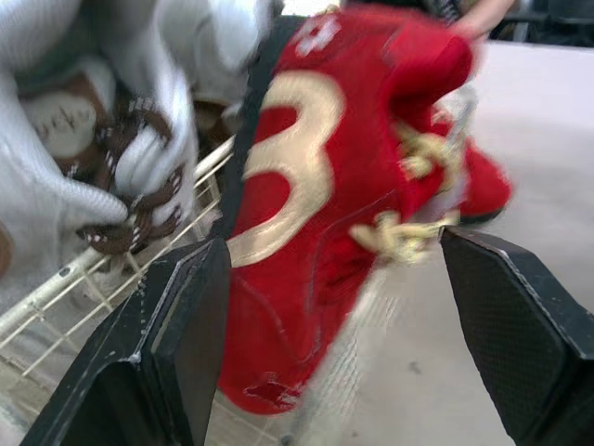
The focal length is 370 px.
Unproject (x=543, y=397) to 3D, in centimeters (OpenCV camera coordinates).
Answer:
(4.1, 3.0, 6.2)

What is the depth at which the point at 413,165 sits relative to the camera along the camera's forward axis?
0.111 m

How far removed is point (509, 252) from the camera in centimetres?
7.4

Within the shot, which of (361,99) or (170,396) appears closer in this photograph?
(170,396)

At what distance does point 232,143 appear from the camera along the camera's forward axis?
128 mm

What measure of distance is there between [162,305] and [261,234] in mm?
51

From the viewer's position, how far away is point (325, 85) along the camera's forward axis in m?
0.110

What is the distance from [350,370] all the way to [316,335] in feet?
0.338

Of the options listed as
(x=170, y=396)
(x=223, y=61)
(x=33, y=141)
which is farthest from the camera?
(x=223, y=61)

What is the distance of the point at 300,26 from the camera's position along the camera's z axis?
0.401ft

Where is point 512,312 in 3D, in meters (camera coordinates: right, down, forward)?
(0.039, 0.017, 0.068)

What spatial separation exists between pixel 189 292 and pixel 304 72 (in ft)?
0.260

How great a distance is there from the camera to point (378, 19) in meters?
0.110

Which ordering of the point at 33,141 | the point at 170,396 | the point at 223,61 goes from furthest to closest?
the point at 223,61 > the point at 33,141 > the point at 170,396

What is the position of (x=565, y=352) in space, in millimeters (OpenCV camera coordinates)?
(41, 21, 57)

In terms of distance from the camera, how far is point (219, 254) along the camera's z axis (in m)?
0.087

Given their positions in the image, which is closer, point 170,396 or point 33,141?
point 170,396

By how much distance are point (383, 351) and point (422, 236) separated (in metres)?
0.120

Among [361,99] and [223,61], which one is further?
[223,61]

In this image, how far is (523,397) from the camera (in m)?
0.066

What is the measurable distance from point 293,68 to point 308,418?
0.544 ft

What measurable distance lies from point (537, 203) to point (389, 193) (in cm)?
25.0

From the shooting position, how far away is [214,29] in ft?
0.465
